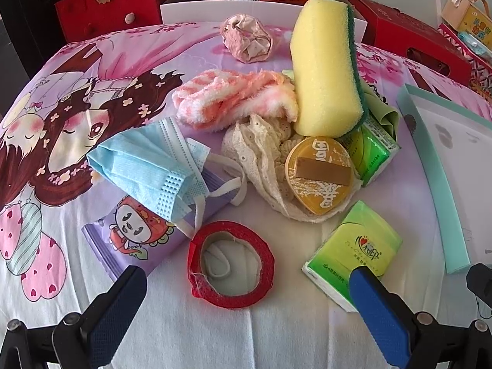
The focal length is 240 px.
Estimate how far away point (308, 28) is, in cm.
12.0
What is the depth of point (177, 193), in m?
0.123
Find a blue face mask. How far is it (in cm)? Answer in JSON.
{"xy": [149, 161], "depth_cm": 13.1}
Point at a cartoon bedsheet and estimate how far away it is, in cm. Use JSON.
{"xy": [290, 364], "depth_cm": 12.4}
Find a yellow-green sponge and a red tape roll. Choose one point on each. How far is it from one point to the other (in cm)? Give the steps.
Yellow-green sponge: pixel (330, 98), depth ≈ 11.9 cm
Red tape roll: pixel (201, 289), depth ≈ 13.4 cm
Difference in the image plane ≈ 13.2 cm
Depth difference = 13.4 - 11.9 = 1.5 cm
Straight-line distance = sqrt(difference in the image plane^2 + depth difference^2) = sqrt(13.2^2 + 1.5^2) = 13.3 cm
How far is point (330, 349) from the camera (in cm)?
12.8
